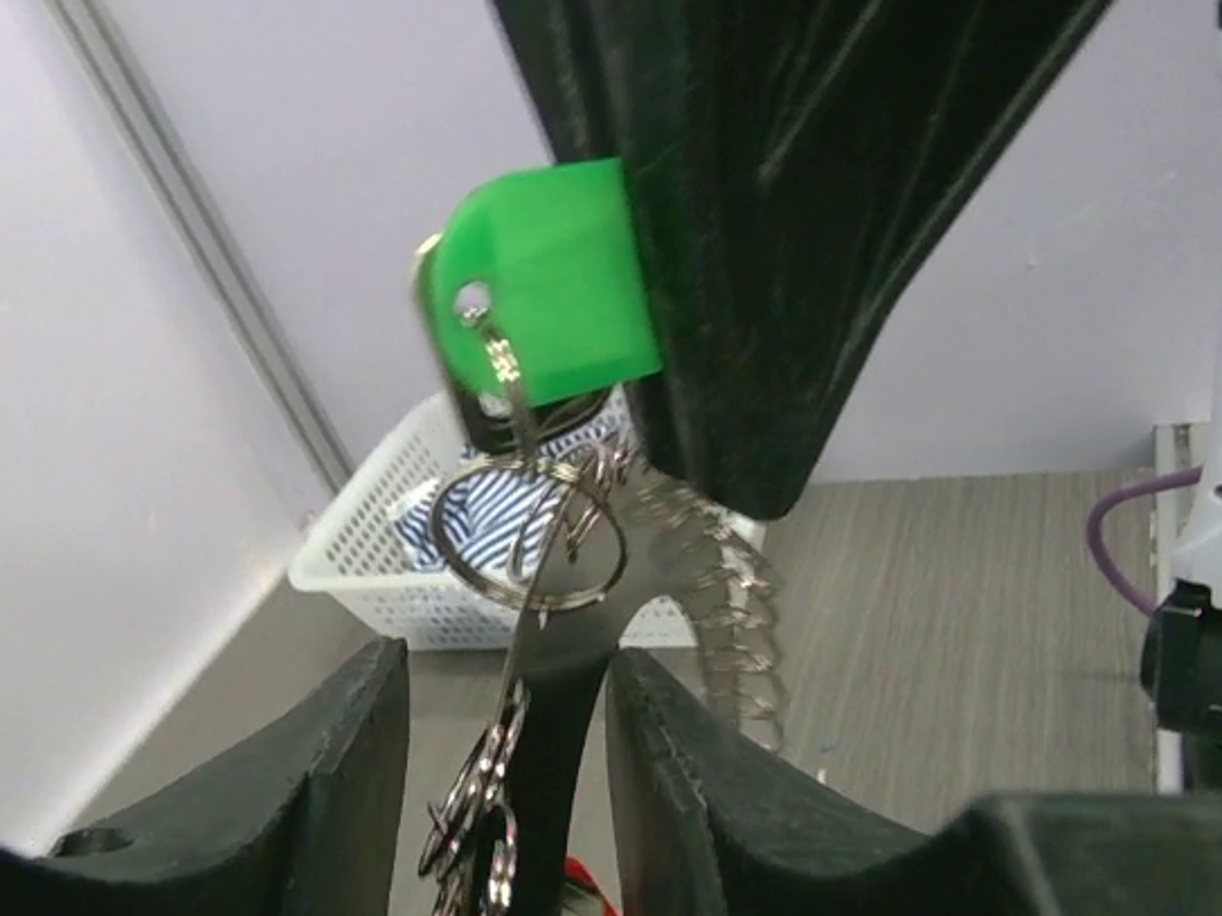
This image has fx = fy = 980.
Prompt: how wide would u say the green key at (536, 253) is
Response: About 22 millimeters

